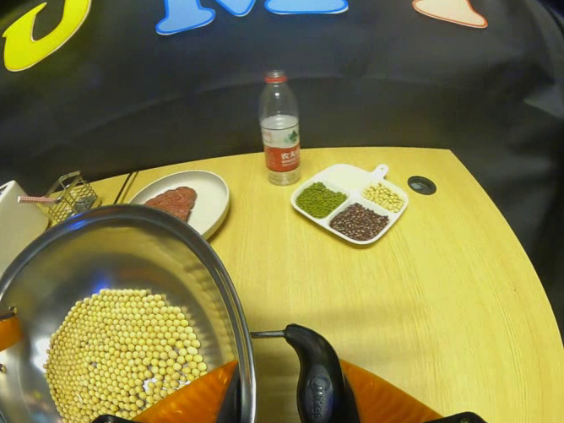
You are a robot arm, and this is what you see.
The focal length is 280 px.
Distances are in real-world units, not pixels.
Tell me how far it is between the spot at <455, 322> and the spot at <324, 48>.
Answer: Roughly 53.7 cm.
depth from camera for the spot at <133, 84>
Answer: Roughly 43.3 cm.
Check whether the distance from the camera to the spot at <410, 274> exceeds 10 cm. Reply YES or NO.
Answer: YES.
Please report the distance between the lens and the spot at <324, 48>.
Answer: Roughly 41.6 cm.
